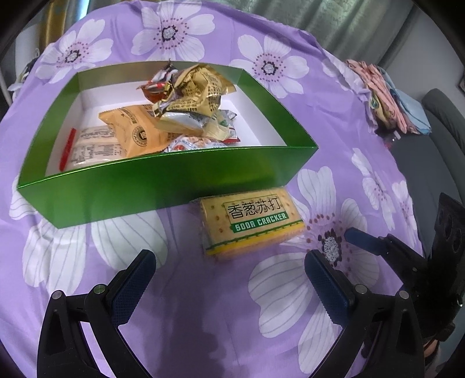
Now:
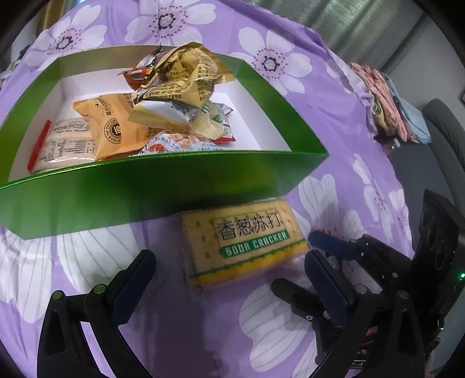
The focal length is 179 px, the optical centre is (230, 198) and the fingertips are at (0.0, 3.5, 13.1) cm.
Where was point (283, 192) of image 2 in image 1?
[283, 181]
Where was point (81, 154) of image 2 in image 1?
[110, 156]
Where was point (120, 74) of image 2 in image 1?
[138, 88]
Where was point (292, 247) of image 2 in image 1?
[291, 225]
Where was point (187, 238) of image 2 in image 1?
[204, 218]
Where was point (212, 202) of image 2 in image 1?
[223, 189]
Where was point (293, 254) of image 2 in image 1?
[292, 232]
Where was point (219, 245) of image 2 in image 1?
[230, 222]
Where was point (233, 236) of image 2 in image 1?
[241, 216]
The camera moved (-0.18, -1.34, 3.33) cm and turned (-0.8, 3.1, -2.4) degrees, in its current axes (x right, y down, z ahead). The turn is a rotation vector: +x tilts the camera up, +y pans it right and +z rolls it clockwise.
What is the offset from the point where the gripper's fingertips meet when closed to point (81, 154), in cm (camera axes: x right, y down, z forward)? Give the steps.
In image 1: (110, 156)
Lens distortion: too large to triangulate
Depth: about 11.2 cm
Right of the camera: about -12.9 cm
Down from the camera: about -3.8 cm
Offset = (right, down, depth) - fingertips = (-12.9, -3.8, 11.2) - (0.0, 3.5, 13.1) = (-12.9, -7.3, -1.9) cm
Is that point where the fingertips would close? no
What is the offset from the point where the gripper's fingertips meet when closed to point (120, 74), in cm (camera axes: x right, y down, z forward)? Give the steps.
In image 1: (138, 88)
Lens distortion: too large to triangulate
Depth: about 11.9 cm
Right of the camera: about -10.9 cm
Down from the camera: about -12.3 cm
Offset = (right, down, depth) - fingertips = (-10.9, -12.3, 11.9) - (0.0, 3.5, 13.1) = (-10.9, -15.8, -1.2) cm
Is that point where the fingertips would close? no
